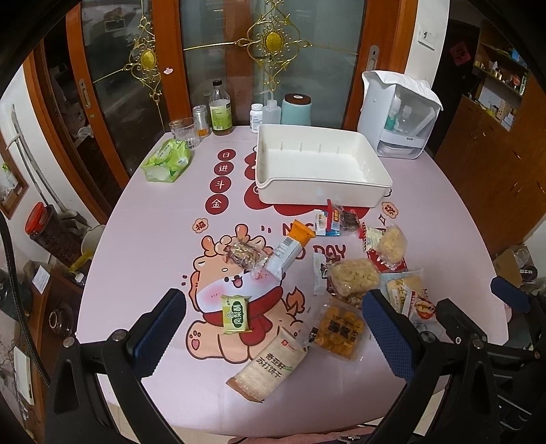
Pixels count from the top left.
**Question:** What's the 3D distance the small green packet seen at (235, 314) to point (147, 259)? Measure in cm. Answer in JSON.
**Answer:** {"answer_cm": 22.6}

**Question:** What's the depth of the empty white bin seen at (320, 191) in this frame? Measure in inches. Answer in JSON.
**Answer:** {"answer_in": 17.1}

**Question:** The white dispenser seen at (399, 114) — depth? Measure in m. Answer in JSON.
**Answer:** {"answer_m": 0.515}

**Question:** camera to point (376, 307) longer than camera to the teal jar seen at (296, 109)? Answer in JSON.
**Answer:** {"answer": false}

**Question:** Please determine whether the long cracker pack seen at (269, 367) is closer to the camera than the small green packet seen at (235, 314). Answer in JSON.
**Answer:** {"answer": true}

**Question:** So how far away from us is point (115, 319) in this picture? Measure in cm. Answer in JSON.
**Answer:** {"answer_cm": 30.2}

